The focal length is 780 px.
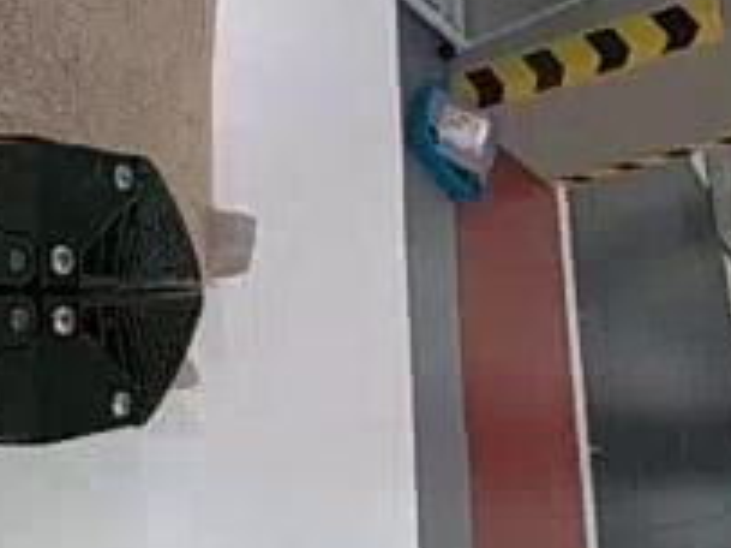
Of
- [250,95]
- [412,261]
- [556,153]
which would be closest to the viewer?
[250,95]

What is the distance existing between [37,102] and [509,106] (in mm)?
2208

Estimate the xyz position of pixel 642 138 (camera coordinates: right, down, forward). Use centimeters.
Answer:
(93.2, -45.5, 254.0)

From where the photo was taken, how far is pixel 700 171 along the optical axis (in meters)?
5.90

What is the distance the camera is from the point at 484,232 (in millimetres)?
2455

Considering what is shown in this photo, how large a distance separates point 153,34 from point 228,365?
0.410ft

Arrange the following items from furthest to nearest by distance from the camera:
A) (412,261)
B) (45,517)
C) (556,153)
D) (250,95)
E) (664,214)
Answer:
(664,214)
(556,153)
(412,261)
(250,95)
(45,517)

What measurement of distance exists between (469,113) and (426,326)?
23.77 inches

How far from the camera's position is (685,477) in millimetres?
3951

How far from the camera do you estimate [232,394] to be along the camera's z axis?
0.31 metres

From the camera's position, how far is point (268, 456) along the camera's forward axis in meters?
0.32

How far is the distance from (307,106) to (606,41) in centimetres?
191.1

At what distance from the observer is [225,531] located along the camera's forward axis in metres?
0.29

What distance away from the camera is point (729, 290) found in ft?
20.07

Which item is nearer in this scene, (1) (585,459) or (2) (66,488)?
(2) (66,488)

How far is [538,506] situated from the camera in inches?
95.11

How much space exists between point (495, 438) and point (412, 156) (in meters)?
0.84

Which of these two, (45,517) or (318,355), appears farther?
(318,355)

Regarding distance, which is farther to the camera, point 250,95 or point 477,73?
point 477,73

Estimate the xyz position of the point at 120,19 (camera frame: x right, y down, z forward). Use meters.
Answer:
(-0.083, -0.088, 0.282)

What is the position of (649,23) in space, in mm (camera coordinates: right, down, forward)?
(754, -665, 2001)

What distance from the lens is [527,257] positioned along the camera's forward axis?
270.7 cm

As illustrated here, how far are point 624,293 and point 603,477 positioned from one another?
102.8 centimetres
